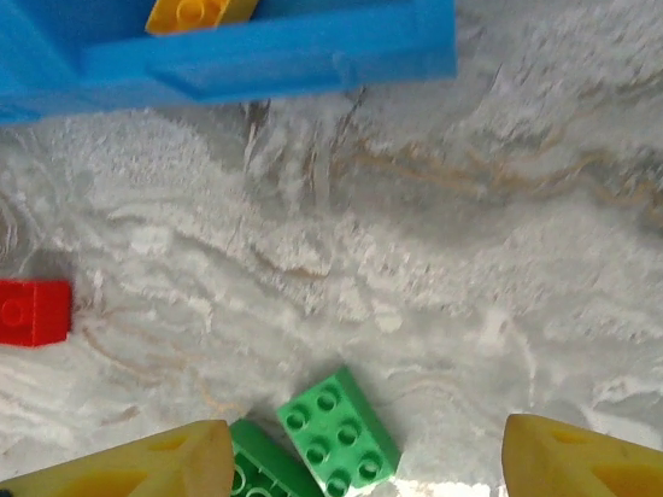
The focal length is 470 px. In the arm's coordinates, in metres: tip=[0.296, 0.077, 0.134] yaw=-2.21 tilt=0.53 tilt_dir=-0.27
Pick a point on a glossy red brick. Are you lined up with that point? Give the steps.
Glossy red brick: pixel (28, 313)
Spot straight below the gripper: (422, 354)
Gap right in the image ≈ -0.189 m
Gap up in the image ≈ 0.021 m
Image right, in the arm's axes = (cos(yaw), sin(yaw)) = (cos(-2.21), sin(-2.21)) = (-0.597, -0.803)
Image up, in the arm's axes = (-sin(yaw), cos(yaw)) = (0.803, -0.597)
Move = gap right × image right + gap up × image up = -0.189 × (-0.597, -0.803) + 0.021 × (0.803, -0.597) = (0.130, 0.139) m
Goal = tip + move = (0.296, 0.077) + (0.130, 0.139) = (0.426, 0.216) m
Length of the move = √(0.130² + 0.139²) = 0.190 m
Lined up (within 0.02 m)? 0.190 ≥ 0.02, so no
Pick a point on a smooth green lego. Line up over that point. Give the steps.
Smooth green lego: pixel (350, 451)
Spot straight below the gripper: (422, 354)
Gap right in the image ≈ -0.030 m
Gap up in the image ≈ -0.038 m
Image right, in the arm's axes = (cos(yaw), sin(yaw)) = (cos(-2.21), sin(-2.21)) = (-0.597, -0.803)
Image up, in the arm's axes = (-sin(yaw), cos(yaw)) = (0.803, -0.597)
Move = gap right × image right + gap up × image up = -0.030 × (-0.597, -0.803) + (-0.038) × (0.803, -0.597) = (-0.013, 0.047) m
Goal = tip + move = (0.296, 0.077) + (-0.013, 0.047) = (0.283, 0.124) m
Length of the move = √((-0.013)² + 0.047²) = 0.049 m
Already lined up (within 0.02 m)? 0.049 ≥ 0.02, so no
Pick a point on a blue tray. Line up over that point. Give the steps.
Blue tray: pixel (63, 44)
Spot straight below the gripper: (422, 354)
Gap right in the image ≈ -0.121 m
Gap up in the image ≈ 0.121 m
Image right, in the arm's axes = (cos(yaw), sin(yaw)) = (cos(-2.21), sin(-2.21)) = (-0.597, -0.803)
Image up, in the arm's axes = (-sin(yaw), cos(yaw)) = (0.803, -0.597)
Move = gap right × image right + gap up × image up = -0.121 × (-0.597, -0.803) + 0.121 × (0.803, -0.597) = (0.169, 0.025) m
Goal = tip + move = (0.296, 0.077) + (0.169, 0.025) = (0.465, 0.102) m
Length of the move = √(0.169² + 0.025²) = 0.171 m
Already lined up (within 0.02 m)? 0.171 ≥ 0.02, so no
